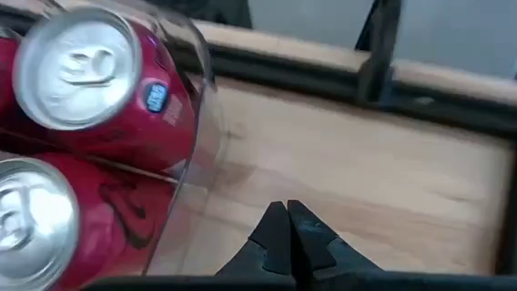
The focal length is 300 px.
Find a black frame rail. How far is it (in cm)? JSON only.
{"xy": [366, 89], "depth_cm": 21.1}
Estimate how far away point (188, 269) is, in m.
0.226
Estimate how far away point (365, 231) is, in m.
0.214
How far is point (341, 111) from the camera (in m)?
0.231
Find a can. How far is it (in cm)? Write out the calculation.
Position in the image: (98, 86)
Opposite edges: (90, 154), (126, 20)
Size in pixels = sqrt((126 - 90)^2 + (154 - 20)^2) = 139 px
Real size: about 7.1 cm
Depth = focal length * real size / size in pixels = 300 * 7.1 / 139 = 15.3 cm
